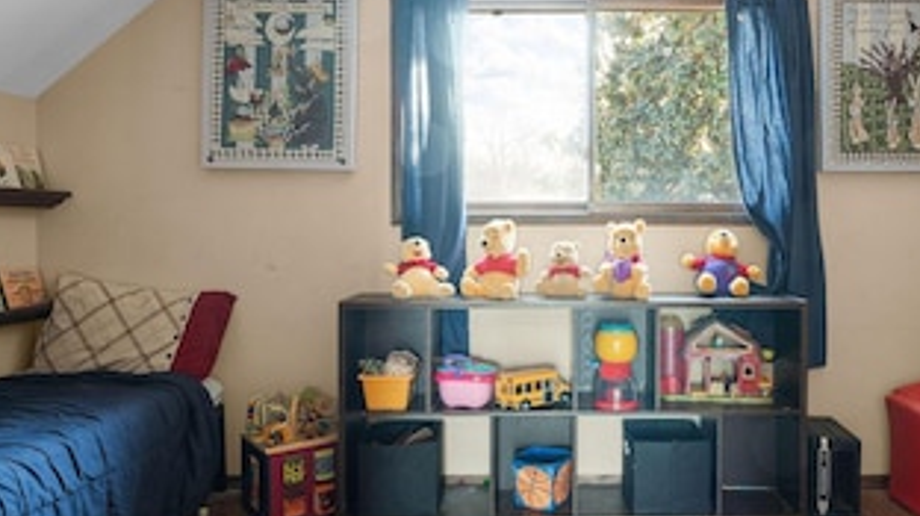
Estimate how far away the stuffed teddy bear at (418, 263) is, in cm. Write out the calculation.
Opposite edges: (390, 288), (454, 288)
Physical span ≈ 25.6 cm
Span in pixels = 454 − 390 = 64 px
Focal length ≈ 810 px
Distance from the camera = focal length × physical span / span in pixels = 810 × 25.6 / 64 = 324.0 cm
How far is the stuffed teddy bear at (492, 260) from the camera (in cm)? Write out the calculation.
Opposite edges: (495, 219), (495, 301)
Physical span ≈ 31.9 cm
Span in pixels = 301 − 219 = 82 px
Distance from the camera = focal length × physical span / span in pixels = 810 × 31.9 / 82 = 315.1 cm
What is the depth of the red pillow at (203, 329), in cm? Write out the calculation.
Opposite edges: (218, 290), (188, 378)
Physical span ≈ 38.2 cm
Span in pixels = √((218 − 188)² + (378 − 290)²) = 93 px
Distance from the camera = focal length × physical span / span in pixels = 810 × 38.2 / 93 = 332.7 cm
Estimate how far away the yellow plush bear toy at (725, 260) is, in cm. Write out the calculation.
Opposite edges: (707, 235), (751, 293)
Physical span ≈ 29.2 cm
Span in pixels = √((751 − 707)² + (293 − 235)²) = 73 px
Distance from the camera = focal length × physical span / span in pixels = 810 × 29.2 / 73 = 324.0 cm
